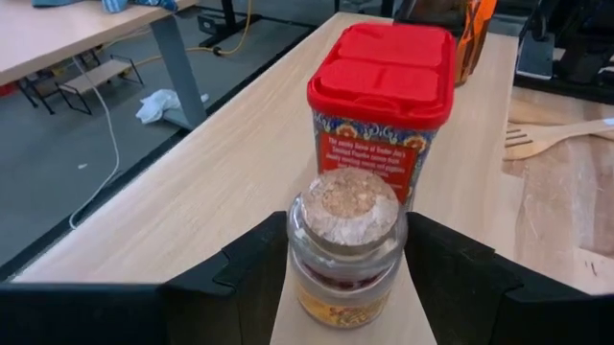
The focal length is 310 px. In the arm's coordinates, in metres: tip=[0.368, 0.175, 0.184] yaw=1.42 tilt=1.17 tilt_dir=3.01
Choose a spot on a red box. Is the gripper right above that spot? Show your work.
Red box: pixel (383, 106)
Spot straight below the gripper: (338, 230)
Offset right in the picture ≈ 0.013 m
Offset up in the picture ≈ 0.014 m
Picture right, in the arm's axes = (cos(yaw), sin(yaw)) = (cos(1.42), sin(1.42)) = (0.150, 0.989)
Picture up, in the arm's axes = (-sin(yaw), cos(yaw)) = (-0.989, 0.150)
Move = offset right × picture right + offset up × picture up = 0.013 × (0.150, 0.989) + 0.014 × (-0.989, 0.150) = (-0.012, 0.015) m
Goal = tip + move = (0.368, 0.175) + (-0.012, 0.015) = (0.356, 0.190) m
Length of the move = √((-0.012)² + 0.015²) = 0.019 m
Lined up (within 0.02 m)? 0.019 < 0.02, so yes
